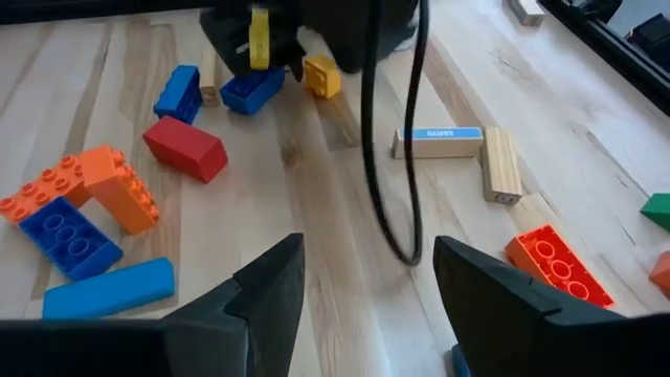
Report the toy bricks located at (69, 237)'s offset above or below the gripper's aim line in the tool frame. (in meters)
0.059 m down
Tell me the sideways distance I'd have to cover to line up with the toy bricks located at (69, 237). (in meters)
0.205 m to the left
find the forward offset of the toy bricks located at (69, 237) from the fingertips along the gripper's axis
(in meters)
0.116 m
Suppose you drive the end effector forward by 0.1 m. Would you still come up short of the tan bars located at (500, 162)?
Yes
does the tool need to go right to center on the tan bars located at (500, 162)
Yes
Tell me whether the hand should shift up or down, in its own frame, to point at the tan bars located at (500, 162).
Down
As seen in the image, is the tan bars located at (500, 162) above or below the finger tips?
Above
